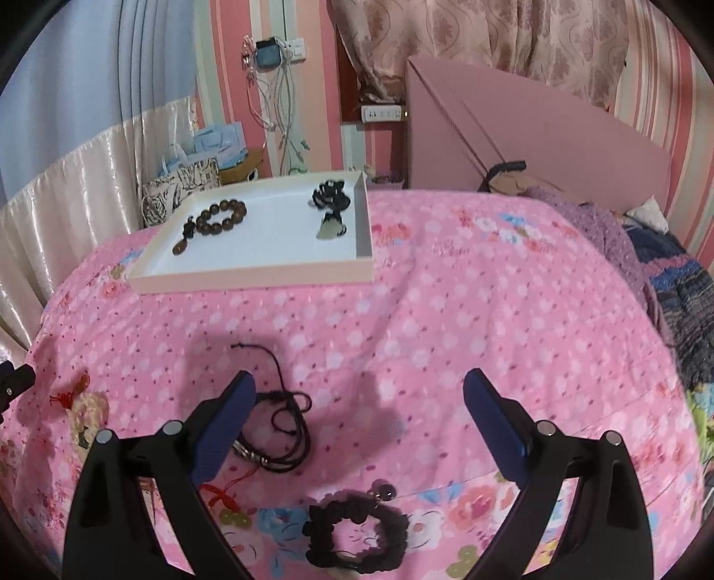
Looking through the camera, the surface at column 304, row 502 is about 146 mm away.
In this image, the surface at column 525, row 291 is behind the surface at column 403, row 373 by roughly 51 mm.
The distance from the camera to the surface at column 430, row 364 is 221 mm.
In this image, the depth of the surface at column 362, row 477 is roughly 160 mm.
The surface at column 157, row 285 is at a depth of 285 mm.
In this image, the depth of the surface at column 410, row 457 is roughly 168 mm.
